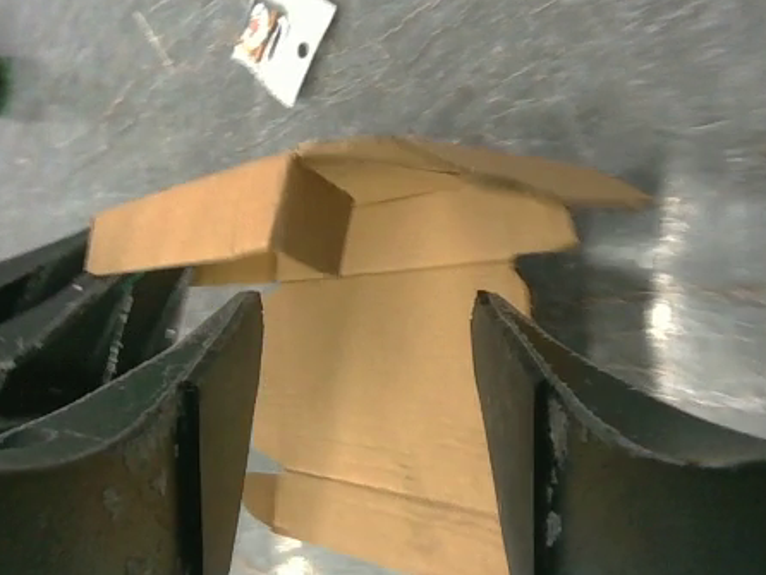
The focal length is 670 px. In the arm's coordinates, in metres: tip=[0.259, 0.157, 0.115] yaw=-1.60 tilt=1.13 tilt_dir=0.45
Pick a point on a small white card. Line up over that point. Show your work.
Small white card: at (287, 14)
Going straight down, the gripper lands at: (583, 288)
Gap right in the picture ≈ -0.143 m
Gap up in the picture ≈ 0.127 m
Picture right, in the arm's axes = (cos(yaw), sin(yaw)) = (cos(-1.60), sin(-1.60)) = (-0.029, -1.000)
Picture up, in the arm's axes = (-sin(yaw), cos(yaw)) = (1.000, -0.029)
Move = gap right · picture right + gap up · picture up = -0.143 · (-0.029, -1.000) + 0.127 · (1.000, -0.029) = (0.131, 0.139) m
New position = tip + move = (0.259, 0.157) + (0.131, 0.139) = (0.390, 0.296) m
Distance to move = √(0.131² + 0.139²) = 0.191 m
Lined up to begin with (within 0.02 m)? 0.191 ≥ 0.02, so no
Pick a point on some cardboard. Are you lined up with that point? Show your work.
Cardboard: at (383, 232)
Going straight down, the gripper lands at: (583, 288)
Gap right in the picture ≈ -0.066 m
Gap up in the picture ≈ 0.020 m
Picture right, in the arm's axes = (cos(yaw), sin(yaw)) = (cos(-1.60), sin(-1.60)) = (-0.029, -1.000)
Picture up, in the arm's axes = (-sin(yaw), cos(yaw)) = (1.000, -0.029)
Move = gap right · picture right + gap up · picture up = -0.066 · (-0.029, -1.000) + 0.020 · (1.000, -0.029) = (0.022, 0.065) m
New position = tip + move = (0.259, 0.157) + (0.022, 0.065) = (0.281, 0.222) m
Distance to move = √(0.022² + 0.065²) = 0.069 m
Lined up (within 0.02 m)? 0.069 ≥ 0.02, so no
